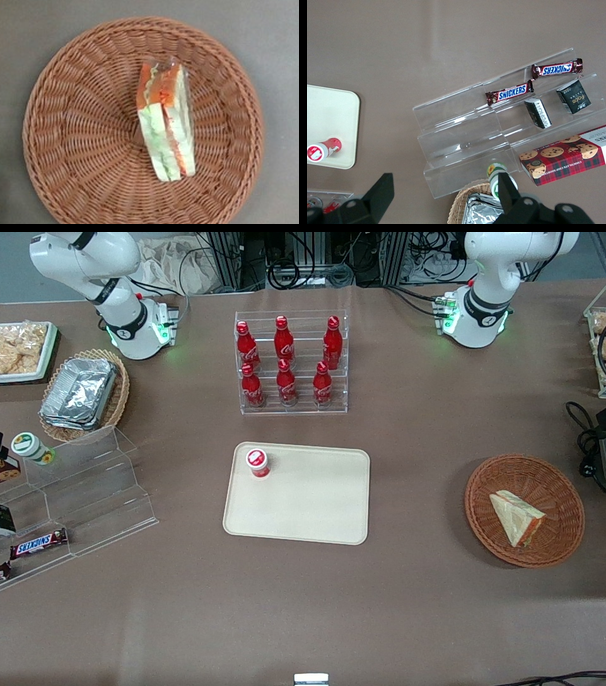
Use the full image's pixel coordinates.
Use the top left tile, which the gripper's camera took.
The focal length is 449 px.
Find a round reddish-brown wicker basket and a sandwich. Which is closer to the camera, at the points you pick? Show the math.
Round reddish-brown wicker basket: pixel (74, 133), depth ≈ 58.1 cm
Sandwich: pixel (164, 121), depth ≈ 48.4 cm
Comparison: 48.4 < 58.1
Answer: sandwich
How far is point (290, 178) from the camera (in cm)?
60.5
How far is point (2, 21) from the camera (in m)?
0.58
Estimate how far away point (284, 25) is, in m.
0.59
